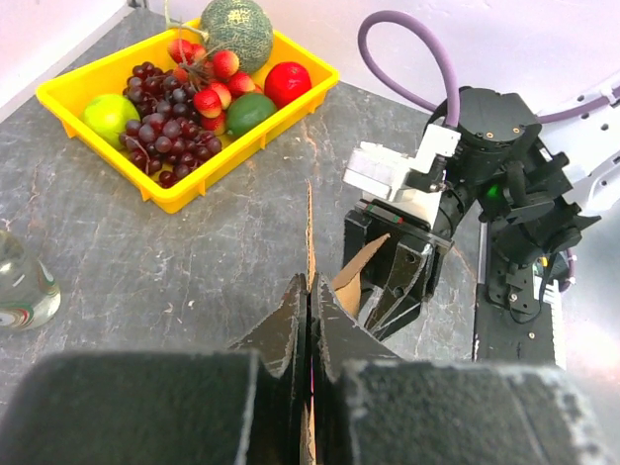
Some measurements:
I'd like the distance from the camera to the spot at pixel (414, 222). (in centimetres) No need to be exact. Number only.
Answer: 28
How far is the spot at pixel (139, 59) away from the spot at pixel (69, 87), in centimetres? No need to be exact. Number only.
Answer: 11
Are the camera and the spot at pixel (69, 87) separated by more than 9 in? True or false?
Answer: True.
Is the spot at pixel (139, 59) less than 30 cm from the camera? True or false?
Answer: False.
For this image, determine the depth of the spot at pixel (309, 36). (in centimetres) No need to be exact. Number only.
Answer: 72
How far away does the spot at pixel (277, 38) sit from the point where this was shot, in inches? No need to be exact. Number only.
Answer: 26
